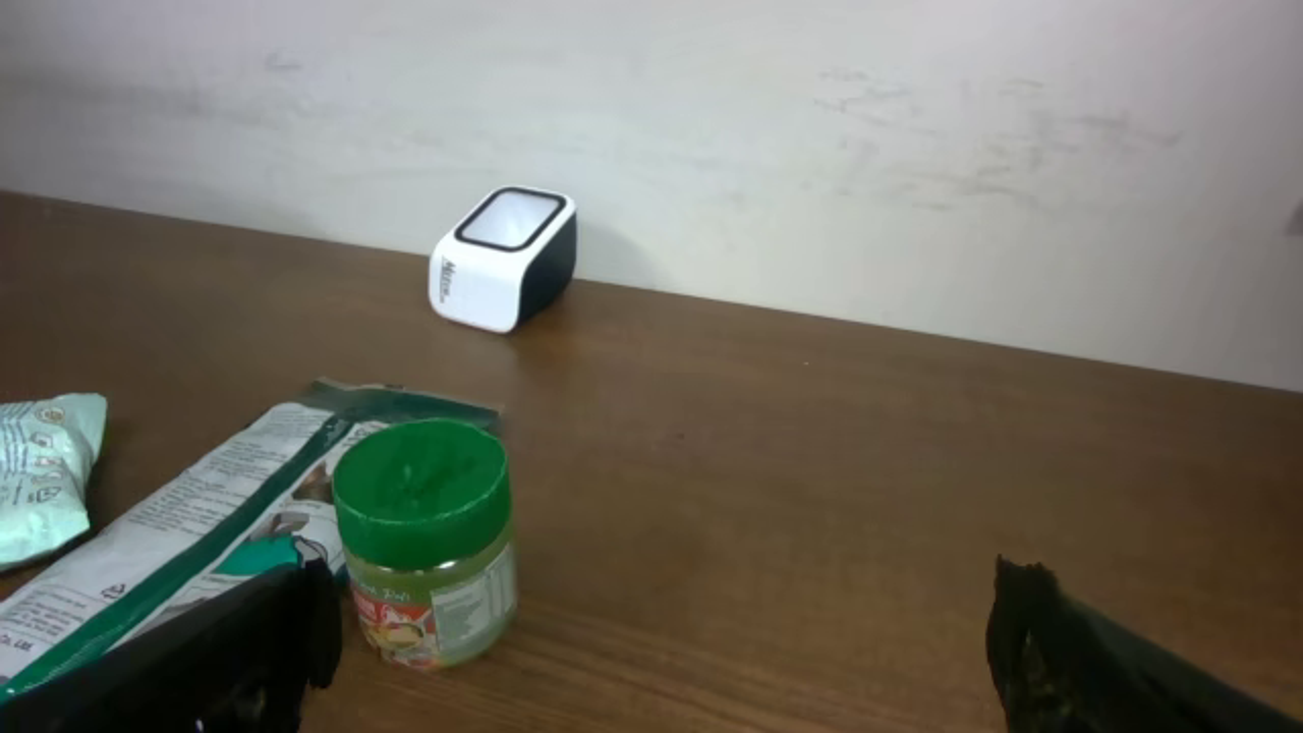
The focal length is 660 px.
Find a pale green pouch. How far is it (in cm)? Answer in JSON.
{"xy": [51, 428], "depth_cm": 31.5}
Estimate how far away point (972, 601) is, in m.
0.325
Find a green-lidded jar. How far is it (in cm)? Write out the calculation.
Position in the image: (422, 485)
Edge pixels: (412, 422), (446, 664)
Span in the image = √((446 − 412)² + (664 − 422)²) = 244 px
True span ≈ 9.9 cm
Distance from the camera = focal length × true span ÷ span in the image = 660 × 9.9 ÷ 244 = 26.8 cm
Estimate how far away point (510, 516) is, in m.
0.268
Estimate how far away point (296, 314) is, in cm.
55.7
